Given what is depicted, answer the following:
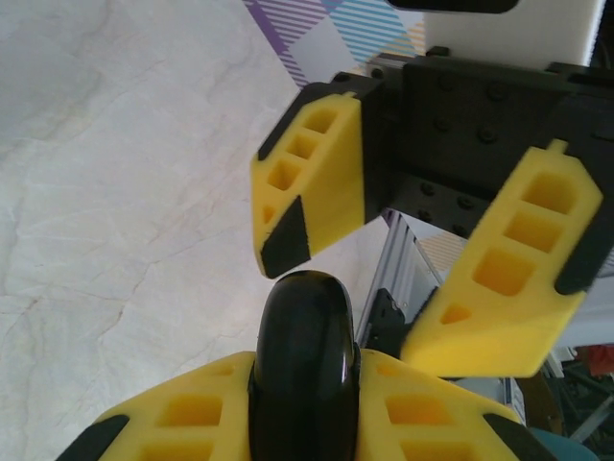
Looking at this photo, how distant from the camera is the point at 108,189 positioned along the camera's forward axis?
0.296 m

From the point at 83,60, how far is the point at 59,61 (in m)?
0.021

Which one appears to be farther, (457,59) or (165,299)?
(165,299)

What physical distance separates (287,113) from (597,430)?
14.076 feet

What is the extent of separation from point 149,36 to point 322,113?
13.42 inches

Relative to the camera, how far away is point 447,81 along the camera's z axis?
0.405ft

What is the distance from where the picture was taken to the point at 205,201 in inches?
14.53

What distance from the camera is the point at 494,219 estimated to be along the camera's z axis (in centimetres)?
9.0

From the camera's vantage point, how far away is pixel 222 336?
0.331 meters

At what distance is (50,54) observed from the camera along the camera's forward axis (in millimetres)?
295

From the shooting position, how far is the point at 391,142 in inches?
6.02

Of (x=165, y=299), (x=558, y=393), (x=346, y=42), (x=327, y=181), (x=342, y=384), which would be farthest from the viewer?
(x=558, y=393)

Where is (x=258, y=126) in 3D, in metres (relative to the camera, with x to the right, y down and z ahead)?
(-0.054, -0.133, 0.476)

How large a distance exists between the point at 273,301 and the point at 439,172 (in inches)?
4.00

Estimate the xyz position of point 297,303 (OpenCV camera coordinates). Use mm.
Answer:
(-1, 14, 74)

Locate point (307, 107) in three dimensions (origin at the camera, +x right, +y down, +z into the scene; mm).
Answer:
(2, -44, 132)

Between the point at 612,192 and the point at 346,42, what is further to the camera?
the point at 346,42

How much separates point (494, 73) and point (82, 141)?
0.291 metres

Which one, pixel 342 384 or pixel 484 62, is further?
pixel 484 62

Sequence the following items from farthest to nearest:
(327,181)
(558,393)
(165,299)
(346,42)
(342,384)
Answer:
(558,393) → (346,42) → (165,299) → (327,181) → (342,384)

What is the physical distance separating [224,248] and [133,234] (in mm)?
92

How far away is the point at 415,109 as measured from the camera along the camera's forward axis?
138mm

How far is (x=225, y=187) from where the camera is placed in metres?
0.396
